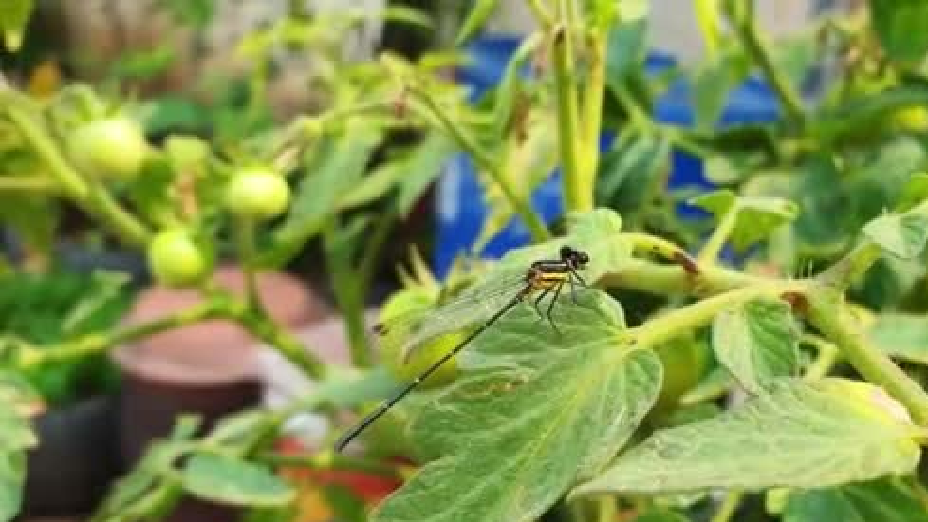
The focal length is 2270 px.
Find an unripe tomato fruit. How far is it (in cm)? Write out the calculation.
Position in the image: (426, 350)
Endpoints: (395, 293), (435, 386)
Size in the image = √((435 − 395)² + (386 − 293)²) = 101 px
True size ≈ 1.8 cm
Distance = focal length × true size ÷ size in the image = 2270 × 1.8 ÷ 101 = 40.5 cm
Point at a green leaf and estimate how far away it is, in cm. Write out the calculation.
Position in the image: (775, 443)
Endpoints: (574, 492), (923, 431)
Size in the image = √((923 − 574)² + (492 − 431)²) = 354 px
True size ≈ 4.7 cm
Distance = focal length × true size ÷ size in the image = 2270 × 4.7 ÷ 354 = 30.1 cm
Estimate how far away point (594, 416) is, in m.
0.320
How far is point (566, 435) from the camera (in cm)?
31.9
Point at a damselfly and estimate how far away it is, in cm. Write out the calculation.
Position in the image: (528, 287)
Endpoints: (336, 443), (585, 253)
Size in the image = √((585 − 336)² + (443 − 253)²) = 313 px
True size ≈ 4.7 cm
Distance = focal length × true size ÷ size in the image = 2270 × 4.7 ÷ 313 = 34.1 cm
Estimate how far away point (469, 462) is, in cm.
32.3
